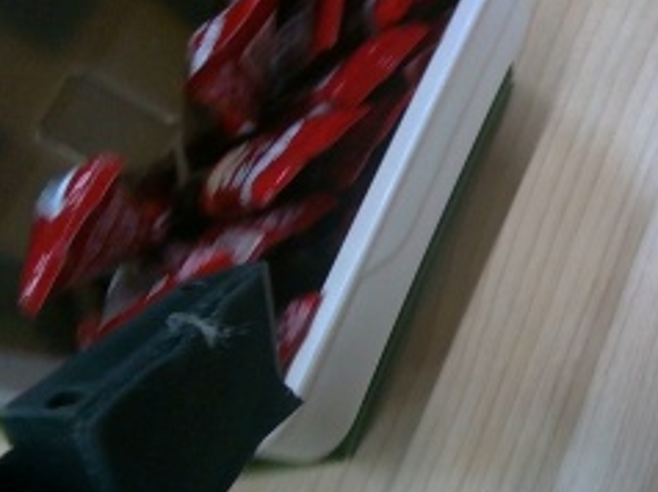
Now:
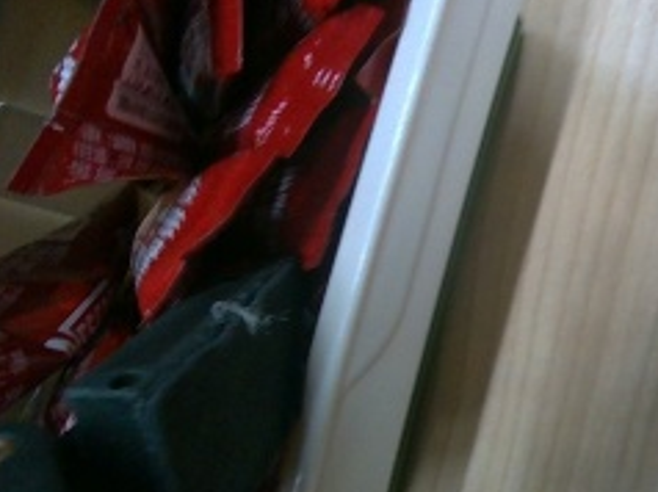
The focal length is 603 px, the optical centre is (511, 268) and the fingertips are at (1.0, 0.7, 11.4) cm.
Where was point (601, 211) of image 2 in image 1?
[557, 214]
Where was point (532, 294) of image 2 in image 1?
[497, 271]
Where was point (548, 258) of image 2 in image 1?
[513, 246]
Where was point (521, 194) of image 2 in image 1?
[496, 198]
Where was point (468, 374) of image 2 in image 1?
[436, 333]
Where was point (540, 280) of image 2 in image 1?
[504, 262]
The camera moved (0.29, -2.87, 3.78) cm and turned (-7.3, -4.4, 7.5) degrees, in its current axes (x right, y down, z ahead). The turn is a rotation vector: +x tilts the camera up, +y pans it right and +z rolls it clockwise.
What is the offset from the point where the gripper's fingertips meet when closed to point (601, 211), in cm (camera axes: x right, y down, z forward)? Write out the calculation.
Same point in image 1: (557, 214)
Lens distortion: small
Corrected for the turn = (557, 214) rotated by (7.3, 4.4, -7.5) degrees = (592, 126)
Parallax in y = 126 - 211 = -85 px
Pixels from centre = 126 - 268 = -142 px
Depth = (focal length * move down - pixels from centre * move ahead) / parallax = (603 * (-2.87) - (-142) * 3.78) / (-85) = (-1730.61 - (-536.76)) / (-85) = -1193.85 / (-85) = 14.0 cm
Right of the camera = (x - centre x) * depth / focal length = (601 - 511) * 14.0 / 603 = 2.1 cm
Down from the camera = (y - centre y) * depth / focal length = (211 - 268) * 14.0 / 603 = -1.3 cm
From the fingertips = (right, down, depth) - fingertips = (2.1, -1.3, 14.0) - (1.0, 0.7, 11.4) = (1.1, -2.0, 2.6) cm
Would the fingertips close on that exact spot? no
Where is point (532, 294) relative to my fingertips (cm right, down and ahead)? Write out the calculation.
Same point in image 1: (497, 271)
Lens distortion: small
Corrected for the turn = (497, 271) rotated by (7.3, 4.4, -7.5) degrees = (539, 193)
Parallax in y = 193 - 294 = -101 px
Pixels from centre = 193 - 268 = -75 px
Depth = (focal length * move down - pixels from centre * move ahead) / parallax = (603 * (-2.87) - (-75) * 3.78) / (-101) = (-1730.61 - (-283.5)) / (-101) = -1447.11 / (-101) = 14.3 cm
Right of the camera = (x - centre x) * depth / focal length = (532 - 511) * 14.3 / 603 = 0.5 cm
Down from the camera = (y - centre y) * depth / focal length = (294 - 268) * 14.3 / 603 = 0.6 cm
From the fingertips = (right, down, depth) - fingertips = (0.5, 0.6, 14.3) - (1.0, 0.7, 11.4) = (-0.5, -0.1, 2.9) cm
Would the fingertips close on that exact spot? no
